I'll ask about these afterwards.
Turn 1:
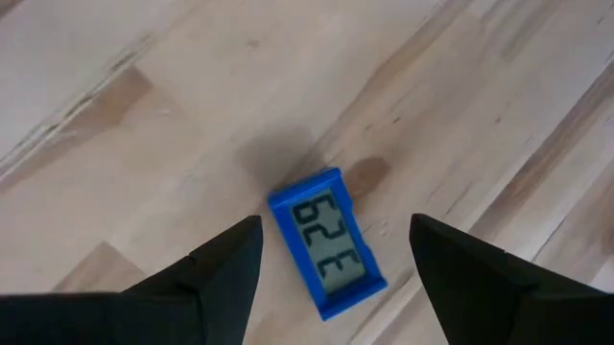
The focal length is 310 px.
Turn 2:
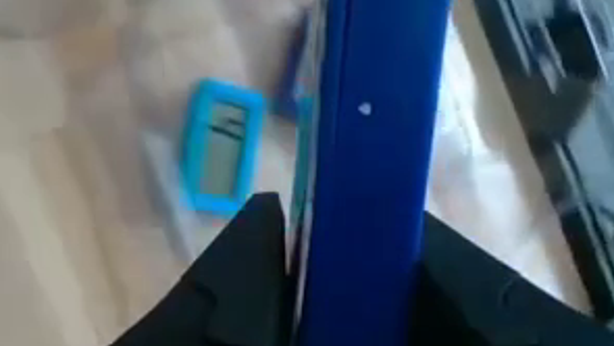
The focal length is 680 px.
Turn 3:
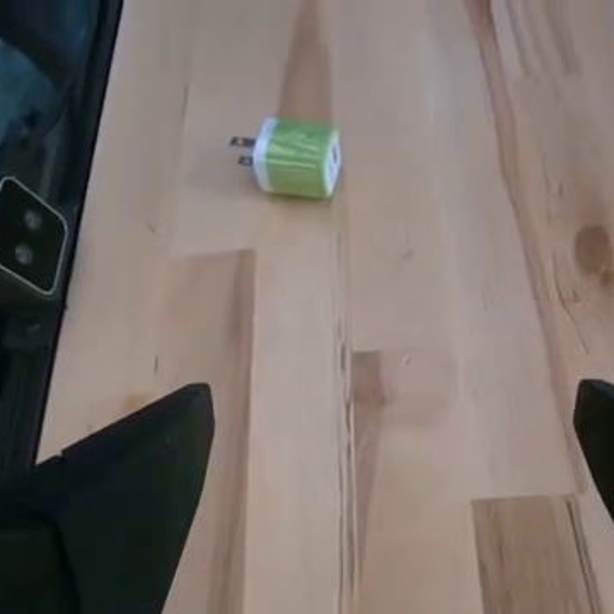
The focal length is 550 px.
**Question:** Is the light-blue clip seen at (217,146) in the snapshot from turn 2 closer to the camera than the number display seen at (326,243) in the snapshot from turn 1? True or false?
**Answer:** false

